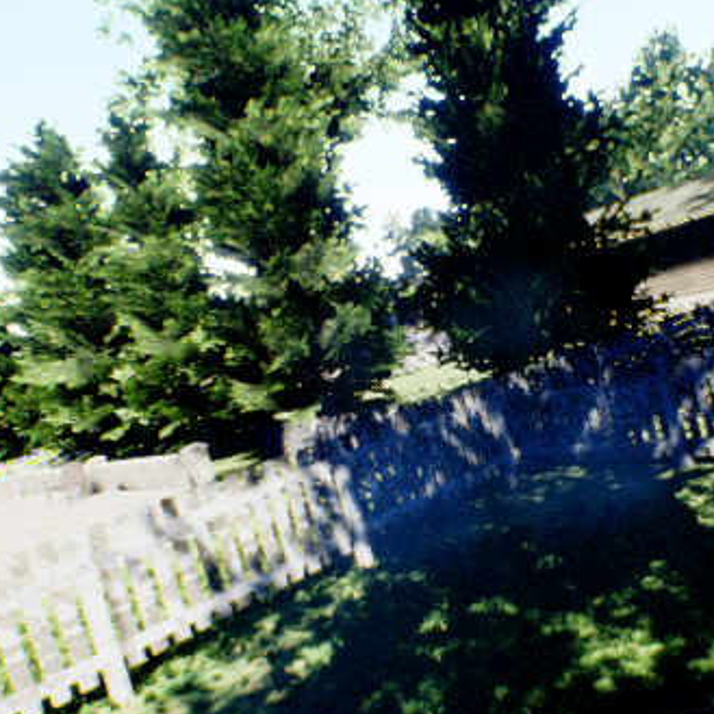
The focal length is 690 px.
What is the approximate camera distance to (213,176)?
55.6 feet

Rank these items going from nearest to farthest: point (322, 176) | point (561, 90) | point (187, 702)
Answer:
point (187, 702), point (561, 90), point (322, 176)

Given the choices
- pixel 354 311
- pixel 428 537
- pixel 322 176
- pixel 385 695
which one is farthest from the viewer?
pixel 322 176

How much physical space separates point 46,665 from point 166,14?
16164mm

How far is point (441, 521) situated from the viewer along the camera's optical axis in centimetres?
843

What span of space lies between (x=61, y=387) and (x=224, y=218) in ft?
40.0

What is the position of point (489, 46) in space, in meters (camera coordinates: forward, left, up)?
(12.47, -2.42, 5.52)

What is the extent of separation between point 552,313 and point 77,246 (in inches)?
743

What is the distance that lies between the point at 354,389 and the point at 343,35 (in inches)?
937

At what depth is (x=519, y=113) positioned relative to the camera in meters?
12.8

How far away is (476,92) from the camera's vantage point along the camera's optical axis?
1308 centimetres

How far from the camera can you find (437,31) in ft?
40.3

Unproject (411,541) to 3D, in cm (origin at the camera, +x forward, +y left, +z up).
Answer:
(799, -66, -215)

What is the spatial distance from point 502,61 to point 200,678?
11.2 metres

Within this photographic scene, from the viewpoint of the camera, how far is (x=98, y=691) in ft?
20.6

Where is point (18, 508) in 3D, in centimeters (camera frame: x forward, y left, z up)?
(2341, 1043, -483)

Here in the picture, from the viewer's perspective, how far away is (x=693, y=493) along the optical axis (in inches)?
266

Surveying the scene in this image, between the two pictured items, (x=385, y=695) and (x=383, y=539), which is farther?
(x=383, y=539)

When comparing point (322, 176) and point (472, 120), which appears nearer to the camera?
point (472, 120)

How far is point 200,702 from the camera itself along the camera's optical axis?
542cm

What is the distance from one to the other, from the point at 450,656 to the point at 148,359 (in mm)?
18690

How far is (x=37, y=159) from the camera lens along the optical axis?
2548 centimetres

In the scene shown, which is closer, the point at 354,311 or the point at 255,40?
the point at 354,311
